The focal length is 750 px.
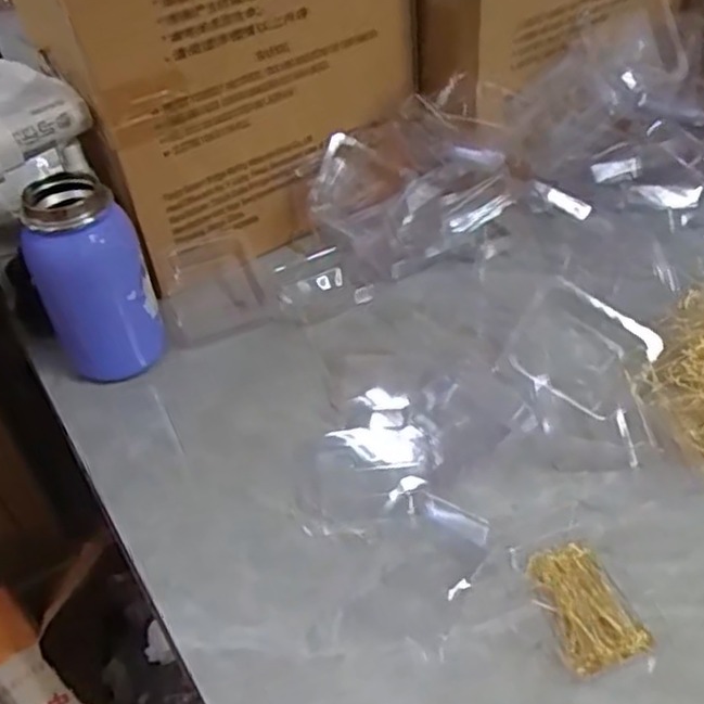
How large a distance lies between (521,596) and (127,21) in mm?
438

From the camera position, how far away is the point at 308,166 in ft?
2.14

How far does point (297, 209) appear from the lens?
66.6 cm

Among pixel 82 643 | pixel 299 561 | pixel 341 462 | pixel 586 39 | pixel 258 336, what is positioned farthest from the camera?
pixel 82 643

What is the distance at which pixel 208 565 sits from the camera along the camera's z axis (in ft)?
1.46

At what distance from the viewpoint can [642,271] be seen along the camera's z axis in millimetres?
625

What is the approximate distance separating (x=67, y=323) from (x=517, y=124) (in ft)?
1.26

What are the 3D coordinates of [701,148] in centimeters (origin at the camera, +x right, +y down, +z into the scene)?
(30.1, -17.6, 64.7)

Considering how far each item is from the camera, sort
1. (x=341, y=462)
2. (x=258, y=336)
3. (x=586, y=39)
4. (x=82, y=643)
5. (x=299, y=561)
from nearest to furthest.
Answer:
1. (x=299, y=561)
2. (x=341, y=462)
3. (x=258, y=336)
4. (x=586, y=39)
5. (x=82, y=643)

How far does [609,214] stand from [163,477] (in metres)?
0.42

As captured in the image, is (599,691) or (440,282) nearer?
(599,691)

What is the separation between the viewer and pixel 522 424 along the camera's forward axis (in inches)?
19.38

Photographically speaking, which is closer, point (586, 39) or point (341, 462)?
point (341, 462)

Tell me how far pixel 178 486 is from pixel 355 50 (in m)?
0.38

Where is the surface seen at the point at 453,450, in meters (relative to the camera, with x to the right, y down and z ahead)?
(0.067, 0.064, 0.490)

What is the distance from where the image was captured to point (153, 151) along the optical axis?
55.9 centimetres

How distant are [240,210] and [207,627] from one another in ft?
1.15

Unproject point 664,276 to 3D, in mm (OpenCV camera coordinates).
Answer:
(258, -63, 621)

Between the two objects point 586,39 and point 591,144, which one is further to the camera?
point 586,39

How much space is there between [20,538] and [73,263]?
41.7cm

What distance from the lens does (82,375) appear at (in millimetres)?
565

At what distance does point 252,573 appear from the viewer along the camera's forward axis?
0.44m

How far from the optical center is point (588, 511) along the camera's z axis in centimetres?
44.9
